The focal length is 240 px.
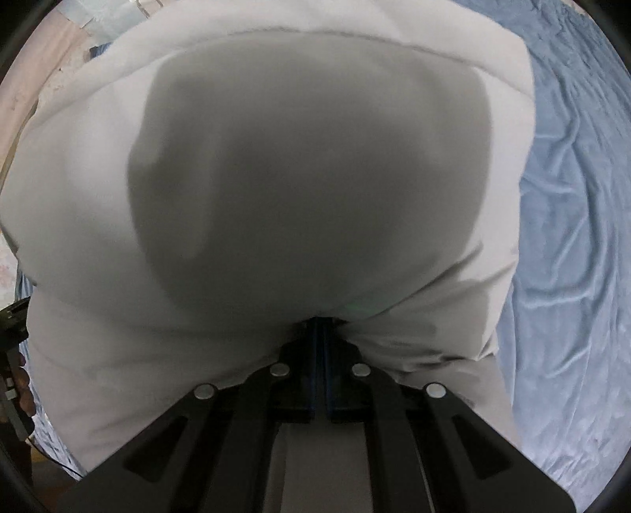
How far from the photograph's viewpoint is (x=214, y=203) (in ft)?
0.224

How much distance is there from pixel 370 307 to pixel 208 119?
89mm

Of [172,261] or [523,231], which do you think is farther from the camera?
[523,231]

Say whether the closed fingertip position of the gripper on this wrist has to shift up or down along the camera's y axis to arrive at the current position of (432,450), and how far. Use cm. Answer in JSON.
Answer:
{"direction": "down", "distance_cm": 1.8}

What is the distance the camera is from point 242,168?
6.4 cm

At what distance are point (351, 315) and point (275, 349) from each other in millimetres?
37

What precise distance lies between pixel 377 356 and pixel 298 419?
4.5 centimetres

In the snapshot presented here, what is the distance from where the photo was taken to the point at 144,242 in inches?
2.76

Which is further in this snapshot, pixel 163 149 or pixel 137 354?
pixel 137 354

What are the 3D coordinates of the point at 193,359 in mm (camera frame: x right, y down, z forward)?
(-55, 44, 93)

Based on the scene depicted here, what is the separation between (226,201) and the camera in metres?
0.069

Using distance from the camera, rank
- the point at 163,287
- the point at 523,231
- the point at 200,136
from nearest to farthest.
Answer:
the point at 200,136 < the point at 163,287 < the point at 523,231

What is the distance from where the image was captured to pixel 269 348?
0.101m

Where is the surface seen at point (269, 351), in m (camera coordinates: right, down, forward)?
(-0.021, 0.040, 0.101)

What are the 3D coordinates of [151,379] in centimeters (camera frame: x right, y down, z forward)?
(-7.8, 5.6, 8.4)

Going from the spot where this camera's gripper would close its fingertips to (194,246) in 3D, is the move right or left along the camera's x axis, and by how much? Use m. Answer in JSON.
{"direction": "left", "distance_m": 0.042}

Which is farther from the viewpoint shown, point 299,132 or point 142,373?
point 142,373

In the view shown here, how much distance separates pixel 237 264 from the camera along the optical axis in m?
0.080

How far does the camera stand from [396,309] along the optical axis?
9.4 cm

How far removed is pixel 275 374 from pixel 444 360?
71mm

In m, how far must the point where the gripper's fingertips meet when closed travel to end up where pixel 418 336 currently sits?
0.056

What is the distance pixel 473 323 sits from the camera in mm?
83

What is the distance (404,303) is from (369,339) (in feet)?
0.071

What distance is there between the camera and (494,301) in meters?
0.082

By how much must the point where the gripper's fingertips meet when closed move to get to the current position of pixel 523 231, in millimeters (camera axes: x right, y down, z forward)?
(152, -58, 1)

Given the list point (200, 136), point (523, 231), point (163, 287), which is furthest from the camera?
point (523, 231)
